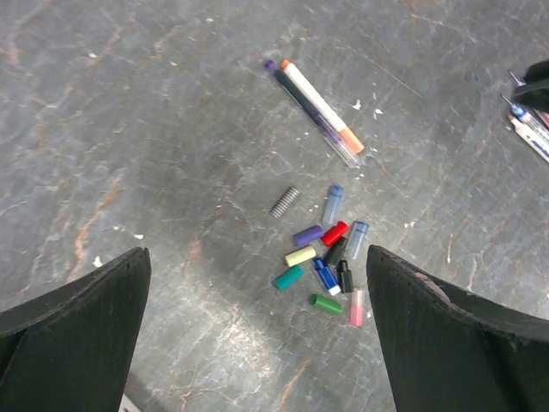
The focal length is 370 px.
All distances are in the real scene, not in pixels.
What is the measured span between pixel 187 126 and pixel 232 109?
0.050 metres

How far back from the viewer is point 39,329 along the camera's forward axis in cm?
7.4

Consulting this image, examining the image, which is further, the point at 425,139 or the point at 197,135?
the point at 425,139

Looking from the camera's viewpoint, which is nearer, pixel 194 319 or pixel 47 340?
pixel 47 340

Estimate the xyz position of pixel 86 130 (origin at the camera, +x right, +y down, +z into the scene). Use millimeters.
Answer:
(-187, -74, 359)

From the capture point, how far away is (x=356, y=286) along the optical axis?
1.326 feet

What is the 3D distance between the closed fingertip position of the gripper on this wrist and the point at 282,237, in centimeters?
24.3

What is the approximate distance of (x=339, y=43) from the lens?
402 mm

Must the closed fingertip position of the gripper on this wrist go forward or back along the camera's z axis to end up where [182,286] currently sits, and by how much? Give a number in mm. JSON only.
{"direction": "forward", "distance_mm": 225}

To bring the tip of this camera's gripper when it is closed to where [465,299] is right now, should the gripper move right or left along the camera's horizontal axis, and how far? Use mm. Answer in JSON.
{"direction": "right", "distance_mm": 54}

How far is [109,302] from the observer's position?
10.7cm

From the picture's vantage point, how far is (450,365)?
3.30 inches

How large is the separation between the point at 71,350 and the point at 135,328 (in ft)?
0.142

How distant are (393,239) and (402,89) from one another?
166mm

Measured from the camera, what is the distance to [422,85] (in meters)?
0.417

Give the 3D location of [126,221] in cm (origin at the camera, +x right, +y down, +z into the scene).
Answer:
(-14.8, 1.6, 36.5)

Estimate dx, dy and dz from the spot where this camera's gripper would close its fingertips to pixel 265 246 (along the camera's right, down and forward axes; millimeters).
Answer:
(-3, 23, 239)

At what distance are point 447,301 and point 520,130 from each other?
1.410 ft

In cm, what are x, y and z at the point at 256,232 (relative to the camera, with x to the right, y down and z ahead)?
(-1.9, 2.7, 38.6)

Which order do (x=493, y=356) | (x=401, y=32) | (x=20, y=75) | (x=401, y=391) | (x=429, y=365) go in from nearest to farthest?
(x=493, y=356) < (x=429, y=365) < (x=401, y=391) < (x=20, y=75) < (x=401, y=32)

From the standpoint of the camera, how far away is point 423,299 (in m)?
0.097

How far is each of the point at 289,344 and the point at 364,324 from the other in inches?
3.32

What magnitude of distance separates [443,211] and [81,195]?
0.384 meters

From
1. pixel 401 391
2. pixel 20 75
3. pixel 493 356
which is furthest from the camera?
pixel 20 75

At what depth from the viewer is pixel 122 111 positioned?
0.365m

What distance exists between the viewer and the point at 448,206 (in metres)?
0.422

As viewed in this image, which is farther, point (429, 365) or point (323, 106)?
point (323, 106)
